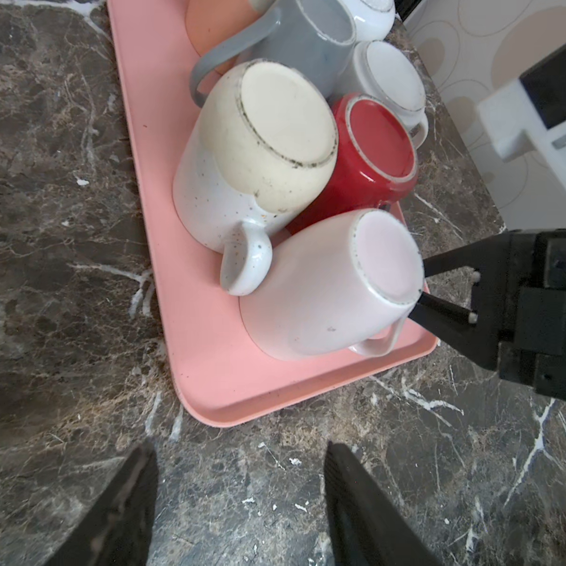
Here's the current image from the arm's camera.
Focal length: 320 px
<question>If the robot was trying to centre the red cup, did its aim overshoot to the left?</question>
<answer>Yes.</answer>
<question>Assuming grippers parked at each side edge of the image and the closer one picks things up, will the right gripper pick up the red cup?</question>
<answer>Yes.</answer>
